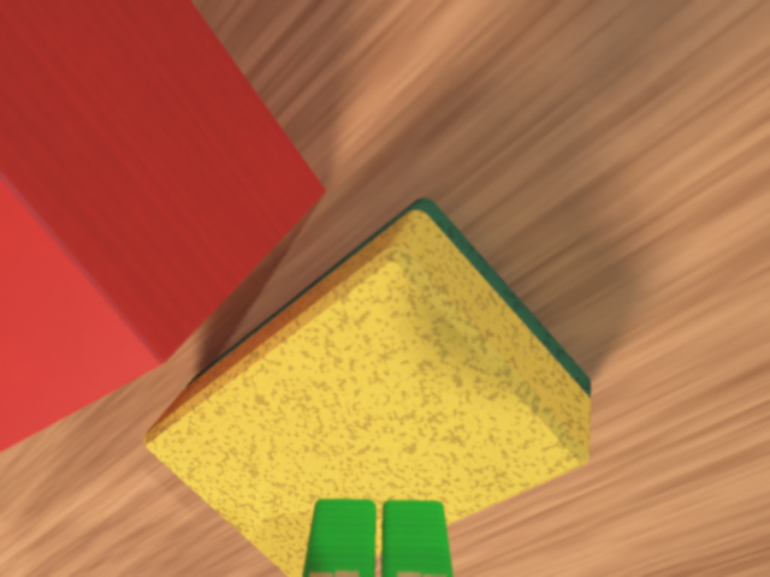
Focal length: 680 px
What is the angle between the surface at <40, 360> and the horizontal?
0 deg

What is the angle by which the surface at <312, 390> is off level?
0 deg

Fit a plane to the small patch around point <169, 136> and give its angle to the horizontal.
90 deg

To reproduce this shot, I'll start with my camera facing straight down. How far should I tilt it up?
33 deg

